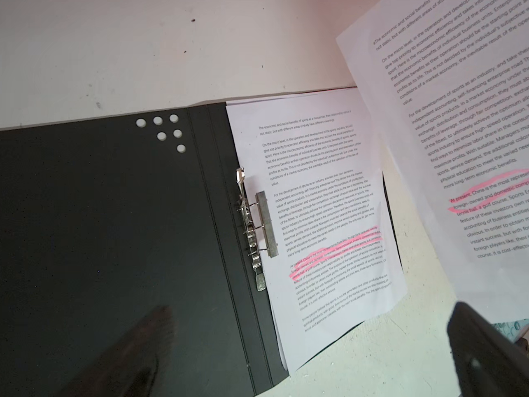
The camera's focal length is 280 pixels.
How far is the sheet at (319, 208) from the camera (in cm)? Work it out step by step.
Real size: about 30.0 cm
Edge pixels: (294, 96), (347, 330)
Size in the image = sqrt((347 - 294)^2 + (330 - 96)^2) = 240 px
Depth = focal length * real size / size in the image = 280 * 30.0 / 240 = 35.0 cm
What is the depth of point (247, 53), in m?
0.330
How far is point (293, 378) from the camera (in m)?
0.334
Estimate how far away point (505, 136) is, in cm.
22.4
